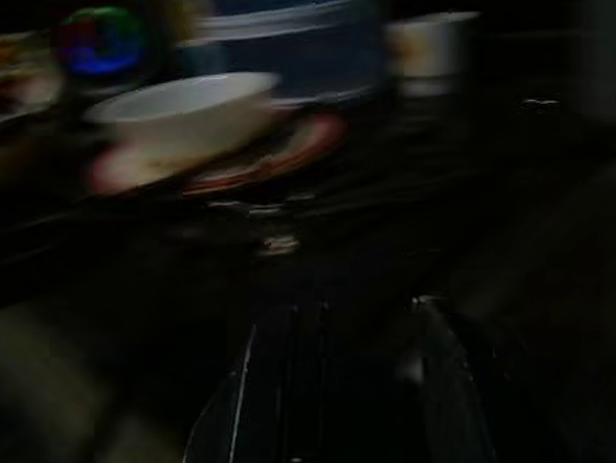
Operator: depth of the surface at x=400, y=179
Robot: Around 425 millimeters
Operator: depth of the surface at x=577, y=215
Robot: Around 422 millimeters
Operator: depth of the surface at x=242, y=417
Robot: Around 72 millimeters
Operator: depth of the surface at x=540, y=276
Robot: Around 384 millimeters
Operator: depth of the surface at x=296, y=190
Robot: Around 424 millimeters
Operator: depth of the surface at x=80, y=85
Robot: Around 674 millimeters
